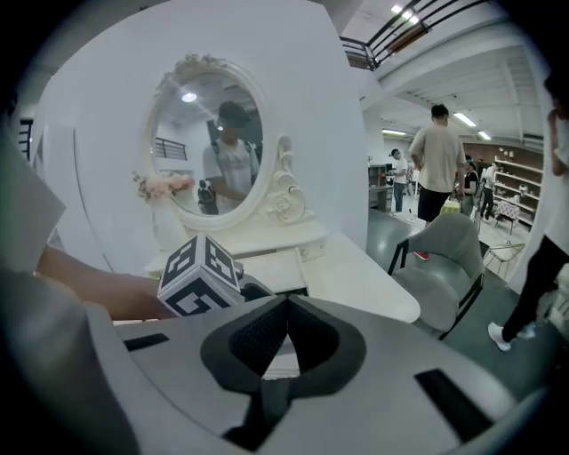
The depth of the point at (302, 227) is 48 cm.
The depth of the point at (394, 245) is 170 cm.
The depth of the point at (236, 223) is 48 cm.
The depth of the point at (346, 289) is 31 cm.
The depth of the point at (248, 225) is 50 cm.
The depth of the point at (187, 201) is 47 cm.
